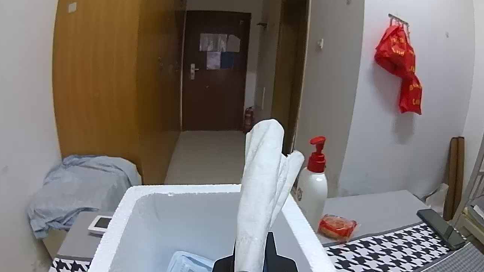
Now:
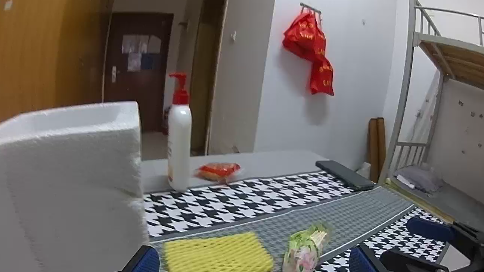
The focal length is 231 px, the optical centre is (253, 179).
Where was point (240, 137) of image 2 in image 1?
[328, 150]
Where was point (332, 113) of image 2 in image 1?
[417, 131]
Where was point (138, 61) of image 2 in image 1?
[217, 59]
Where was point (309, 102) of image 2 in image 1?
[398, 120]
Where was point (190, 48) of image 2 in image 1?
[272, 50]
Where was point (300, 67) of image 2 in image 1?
[390, 83]
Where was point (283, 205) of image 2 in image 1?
out of view
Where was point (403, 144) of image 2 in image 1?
[483, 174]
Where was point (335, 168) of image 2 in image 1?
[433, 219]
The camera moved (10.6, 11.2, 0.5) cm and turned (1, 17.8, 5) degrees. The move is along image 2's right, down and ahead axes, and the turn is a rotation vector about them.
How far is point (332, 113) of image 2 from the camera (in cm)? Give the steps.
Same point in image 1: (417, 131)
Lens distortion: too large to triangulate
Estimated depth ≈ 177.1 cm
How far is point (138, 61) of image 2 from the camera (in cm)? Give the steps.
Same point in image 1: (217, 59)
Lens distortion: too large to triangulate
Estimated depth ≈ 295.5 cm
